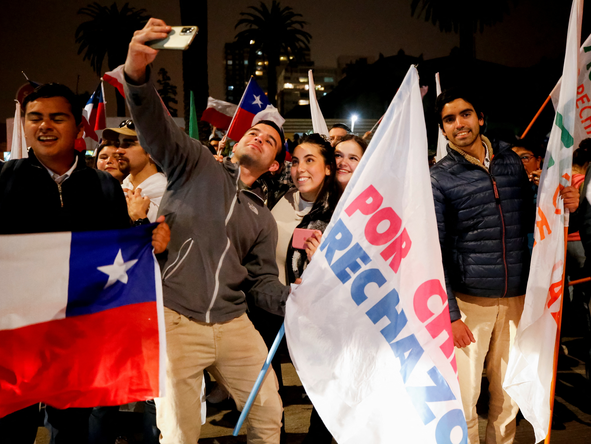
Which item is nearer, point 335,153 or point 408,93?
point 408,93

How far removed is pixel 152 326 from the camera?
87.0 inches

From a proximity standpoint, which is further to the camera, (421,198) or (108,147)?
(108,147)

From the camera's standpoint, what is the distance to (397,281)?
2142 millimetres

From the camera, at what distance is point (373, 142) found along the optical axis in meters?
2.27

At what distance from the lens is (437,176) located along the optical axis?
9.70 ft

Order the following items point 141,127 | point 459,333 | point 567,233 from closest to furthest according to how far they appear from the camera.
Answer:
point 141,127, point 459,333, point 567,233

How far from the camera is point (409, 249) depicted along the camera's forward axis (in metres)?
2.14

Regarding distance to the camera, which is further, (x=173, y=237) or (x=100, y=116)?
(x=100, y=116)

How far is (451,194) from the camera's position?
289 cm

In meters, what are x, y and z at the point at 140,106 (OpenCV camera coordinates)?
(-0.72, -0.53, 2.05)

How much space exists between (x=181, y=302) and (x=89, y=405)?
2.12 ft

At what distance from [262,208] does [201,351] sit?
0.91m

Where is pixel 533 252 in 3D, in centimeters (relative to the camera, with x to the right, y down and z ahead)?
(142, 18, 273)

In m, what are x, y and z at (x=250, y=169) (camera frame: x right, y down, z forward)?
(-0.29, -0.33, 2.88)

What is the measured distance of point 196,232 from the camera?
7.47ft

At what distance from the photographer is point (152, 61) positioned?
2.00m

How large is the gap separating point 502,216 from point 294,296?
144 cm

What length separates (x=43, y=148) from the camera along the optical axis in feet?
7.18

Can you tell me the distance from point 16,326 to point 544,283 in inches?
112

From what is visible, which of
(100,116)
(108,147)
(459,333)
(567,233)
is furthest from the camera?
(100,116)

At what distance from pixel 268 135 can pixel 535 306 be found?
6.35 feet

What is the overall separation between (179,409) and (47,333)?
2.41 ft
